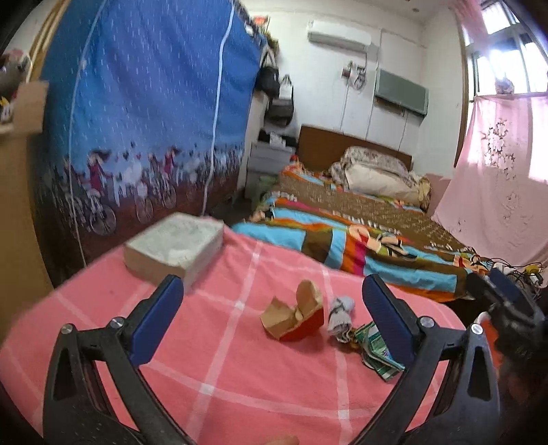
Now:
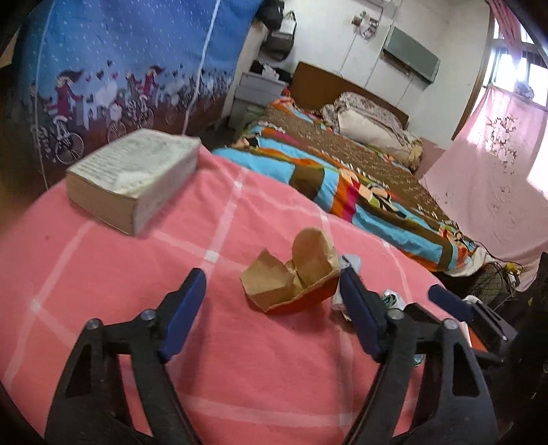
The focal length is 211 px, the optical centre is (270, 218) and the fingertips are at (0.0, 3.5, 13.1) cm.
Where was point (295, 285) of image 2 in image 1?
[297, 319]
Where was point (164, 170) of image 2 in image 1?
[201, 248]
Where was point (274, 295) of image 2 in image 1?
[282, 326]
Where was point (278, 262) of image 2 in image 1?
[284, 304]
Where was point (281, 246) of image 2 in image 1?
[290, 296]
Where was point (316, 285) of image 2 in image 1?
[308, 316]
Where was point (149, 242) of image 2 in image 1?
[194, 298]
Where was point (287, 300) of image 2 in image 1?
[291, 328]
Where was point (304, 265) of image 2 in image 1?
[305, 305]
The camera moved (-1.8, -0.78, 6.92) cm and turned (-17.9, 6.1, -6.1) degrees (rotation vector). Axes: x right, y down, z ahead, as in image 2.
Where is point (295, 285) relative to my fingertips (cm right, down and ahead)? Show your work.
Match in image 1: (297, 319)
Lens distortion: too large to triangulate
Estimated depth ≈ 11.9 cm
Right of the camera ≈ 1.5 cm
Down from the camera ≈ 3.9 cm
Offset = (right, down, depth) − fingertips = (1.5, 3.9, 11.9) − (0.0, 3.5, 13.1) = (1.5, 0.4, -1.2) cm
Is that point where the fingertips would close? yes
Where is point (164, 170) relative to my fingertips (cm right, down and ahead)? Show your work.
Match in image 1: (201, 248)
Lens distortion: too large to triangulate
Estimated depth ≈ 15.7 cm
Right of the camera ≈ -8.7 cm
Down from the camera ≈ -4.0 cm
Offset = (right, down, depth) − fingertips = (-8.7, -4.0, 15.7) − (0.0, 3.5, 13.1) = (-8.7, -7.5, 2.6) cm
Is that point where the fingertips would close? no
